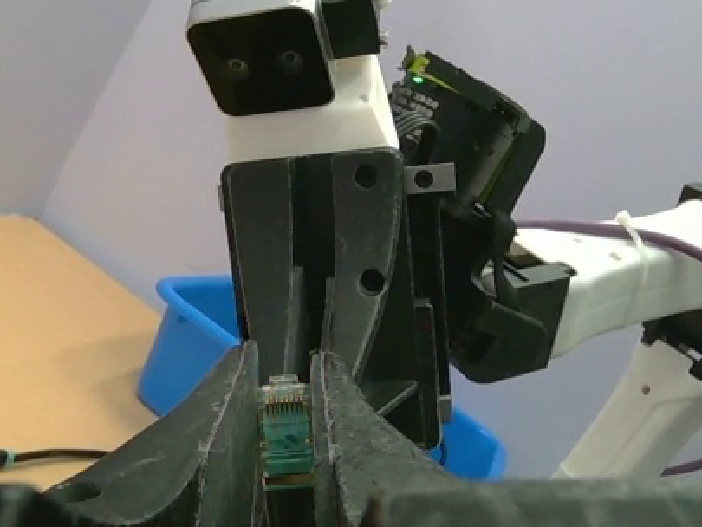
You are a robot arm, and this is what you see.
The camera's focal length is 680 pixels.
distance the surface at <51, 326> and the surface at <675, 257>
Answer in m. 0.609 metres.
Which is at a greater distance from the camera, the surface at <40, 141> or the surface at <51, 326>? The surface at <40, 141>.
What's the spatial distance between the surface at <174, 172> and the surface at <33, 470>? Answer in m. 0.540 metres.
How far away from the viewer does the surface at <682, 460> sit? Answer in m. 0.811 metres.
